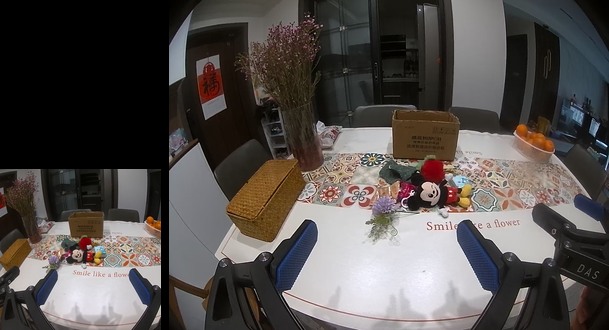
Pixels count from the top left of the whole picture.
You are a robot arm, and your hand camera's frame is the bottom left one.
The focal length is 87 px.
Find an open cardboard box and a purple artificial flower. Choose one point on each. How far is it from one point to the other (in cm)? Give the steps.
Open cardboard box: pixel (87, 224), depth ≈ 55.7 cm
Purple artificial flower: pixel (54, 260), depth ≈ 37.5 cm
Gap across the image ≈ 25.4 cm
Depth gap = 55.7 - 37.5 = 18.2 cm
Total distance = √(gap across the image² + depth gap²) = √(25.4² + 18.2²) = 31.2 cm
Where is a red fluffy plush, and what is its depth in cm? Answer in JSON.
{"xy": [85, 242], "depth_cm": 48.7}
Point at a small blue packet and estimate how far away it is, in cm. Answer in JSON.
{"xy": [98, 249], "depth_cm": 46.5}
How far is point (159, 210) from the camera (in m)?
2.152
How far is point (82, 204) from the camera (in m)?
1.694
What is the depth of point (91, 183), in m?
3.018
